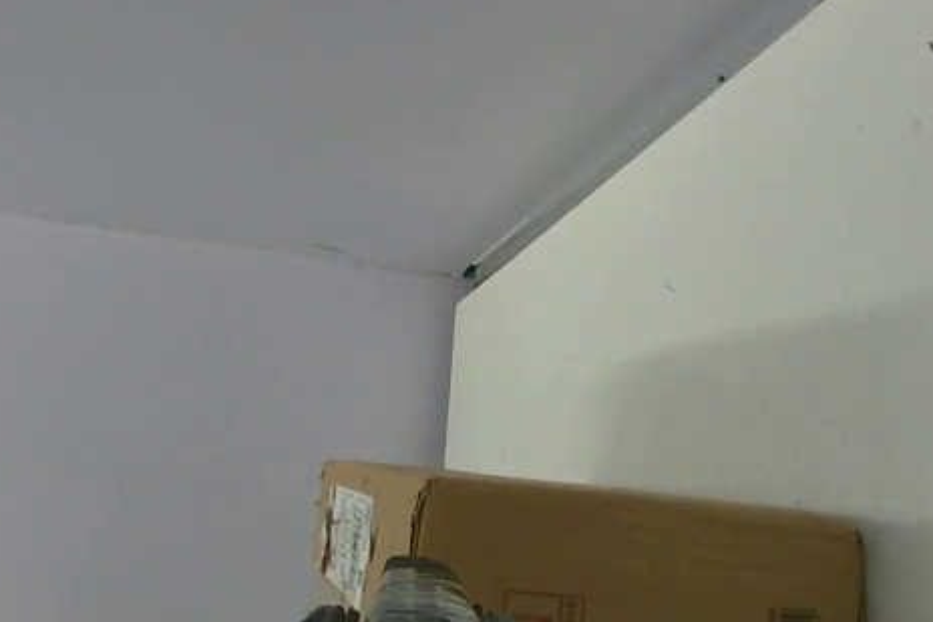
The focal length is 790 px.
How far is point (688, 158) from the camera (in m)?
0.465
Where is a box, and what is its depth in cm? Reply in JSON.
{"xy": [652, 592], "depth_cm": 26.6}
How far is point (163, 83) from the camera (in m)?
0.555
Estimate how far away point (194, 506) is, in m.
0.883
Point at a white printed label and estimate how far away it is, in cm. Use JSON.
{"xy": [348, 518], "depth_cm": 36.1}
